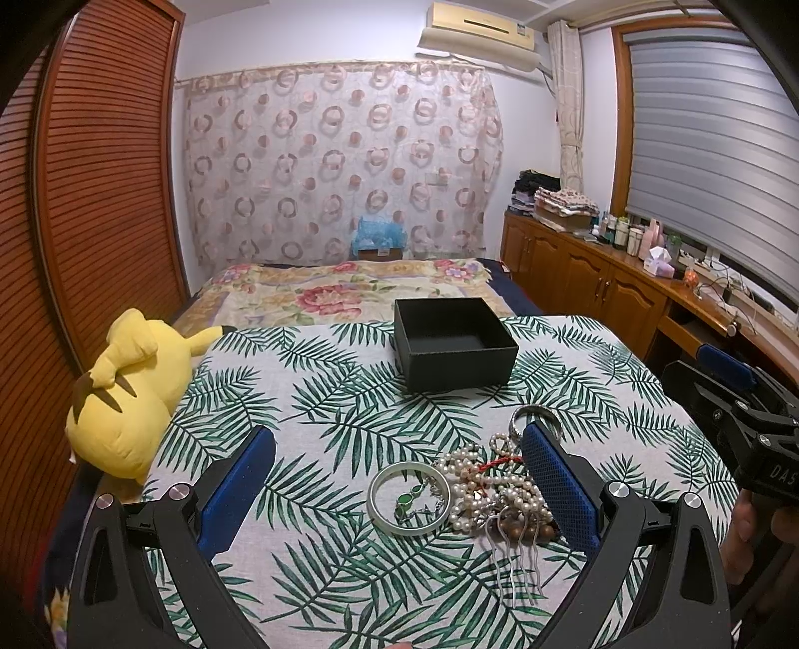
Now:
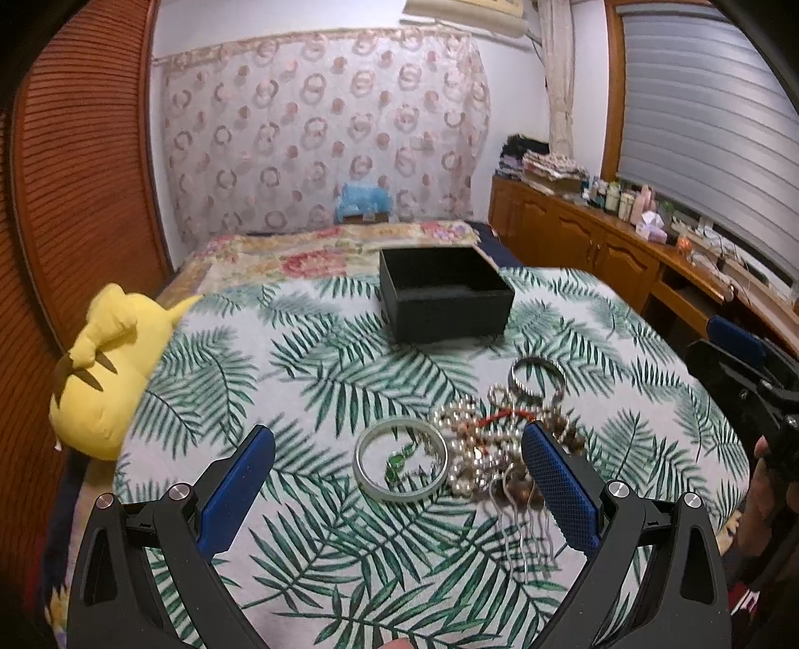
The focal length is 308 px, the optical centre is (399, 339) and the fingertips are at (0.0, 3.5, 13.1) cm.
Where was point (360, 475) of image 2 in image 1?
[372, 511]
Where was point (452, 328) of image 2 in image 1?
[460, 379]
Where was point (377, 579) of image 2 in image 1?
[384, 600]
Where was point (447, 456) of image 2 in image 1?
[450, 497]
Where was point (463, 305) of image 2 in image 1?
[471, 358]
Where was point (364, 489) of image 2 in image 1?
[376, 524]
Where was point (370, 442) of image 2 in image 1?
[383, 483]
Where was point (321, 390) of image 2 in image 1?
[339, 434]
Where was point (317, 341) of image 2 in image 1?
[336, 387]
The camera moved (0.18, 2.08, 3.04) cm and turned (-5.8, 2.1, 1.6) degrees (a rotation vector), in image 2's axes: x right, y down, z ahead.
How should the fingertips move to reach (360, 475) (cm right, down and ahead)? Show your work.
Match in image 1: (372, 511)
Lens distortion: too large to triangulate
Estimated depth ~ 20.5 cm
Right of the camera ~ -2.8 cm
Down from the camera ~ 9.7 cm
Offset = (right, down, depth) - fingertips = (-2.8, 9.7, 20.5) - (0.0, 3.5, 13.1) = (-2.8, 6.2, 7.4) cm
Would the fingertips close on that exact spot? no
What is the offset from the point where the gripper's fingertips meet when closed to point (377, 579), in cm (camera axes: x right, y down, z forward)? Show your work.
Match in image 1: (384, 600)
Lens distortion: too large to triangulate
Estimated depth ~ 14.7 cm
Right of the camera ~ -1.4 cm
Down from the camera ~ 14.8 cm
Offset = (right, down, depth) - fingertips = (-1.4, 14.8, 14.7) - (0.0, 3.5, 13.1) = (-1.4, 11.3, 1.6) cm
Would the fingertips close on that exact spot? no
